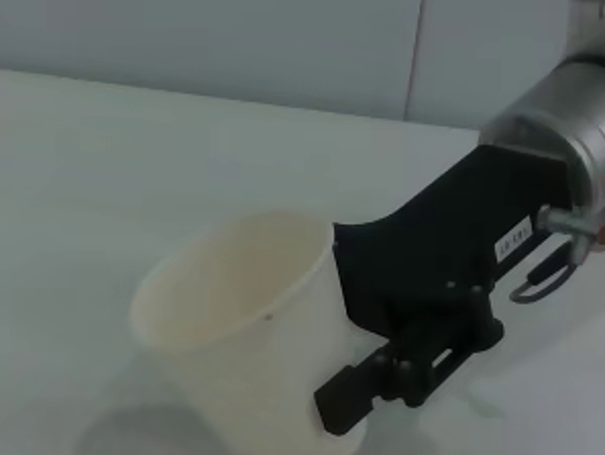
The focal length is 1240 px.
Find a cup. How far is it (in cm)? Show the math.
Pixel: (239, 298)
Opposite edges: (196, 407), (342, 289)
Span in pixels = sqrt((342 - 196)**2 + (407 - 289)**2) = 188 px
Real span ~ 6.5 cm
Depth = focal length * real span / span in pixels = 1240 * 6.5 / 188 = 42.9 cm
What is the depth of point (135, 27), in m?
0.866
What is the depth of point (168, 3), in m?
0.852
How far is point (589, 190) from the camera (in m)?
0.445
